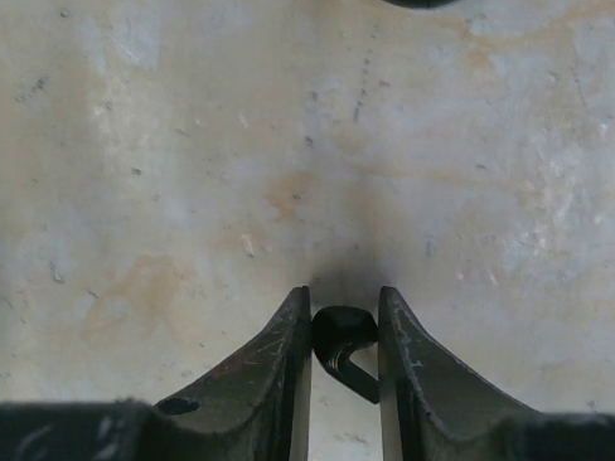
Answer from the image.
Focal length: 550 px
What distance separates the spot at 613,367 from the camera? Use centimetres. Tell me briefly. It's about 14.6 centimeters away.
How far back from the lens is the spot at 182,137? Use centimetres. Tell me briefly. Looks like 14.8 centimeters.
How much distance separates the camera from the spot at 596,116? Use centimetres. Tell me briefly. Roughly 13.0 centimeters from the viewpoint.
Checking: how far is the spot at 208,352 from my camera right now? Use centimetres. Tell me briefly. Maybe 16.4 centimeters.
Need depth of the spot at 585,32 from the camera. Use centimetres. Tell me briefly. 12.6 centimeters or so.
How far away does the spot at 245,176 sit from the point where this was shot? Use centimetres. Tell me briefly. Depth: 14.8 centimeters.
